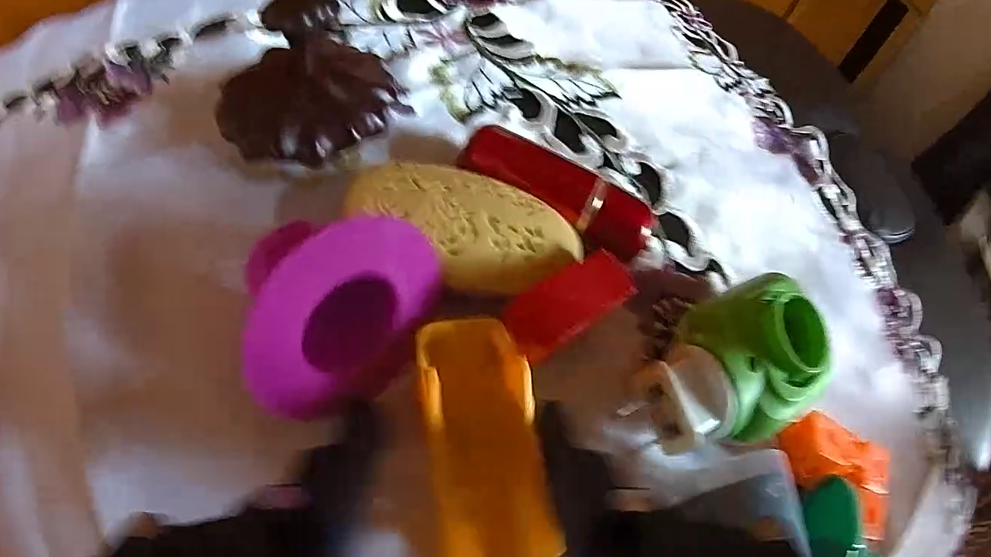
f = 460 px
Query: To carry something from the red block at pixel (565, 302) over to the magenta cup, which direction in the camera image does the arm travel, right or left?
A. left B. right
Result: A.
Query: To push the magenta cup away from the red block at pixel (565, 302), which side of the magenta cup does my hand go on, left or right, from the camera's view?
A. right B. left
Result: A.
